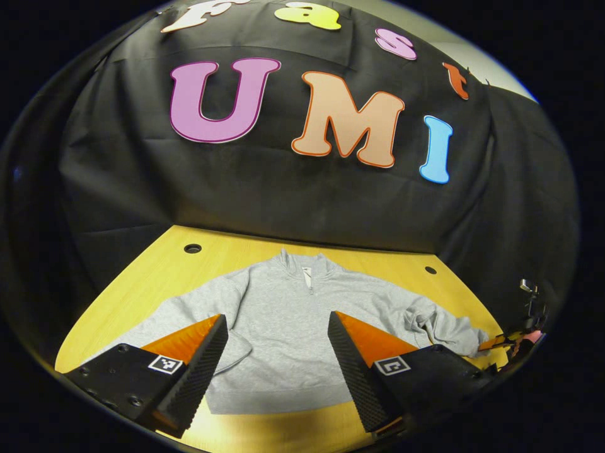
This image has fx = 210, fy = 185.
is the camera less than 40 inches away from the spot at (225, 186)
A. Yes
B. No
A
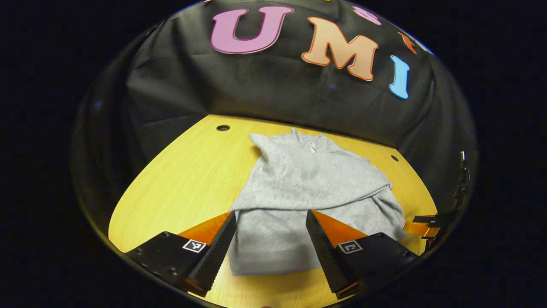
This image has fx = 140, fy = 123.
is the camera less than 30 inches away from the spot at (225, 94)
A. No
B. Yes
B
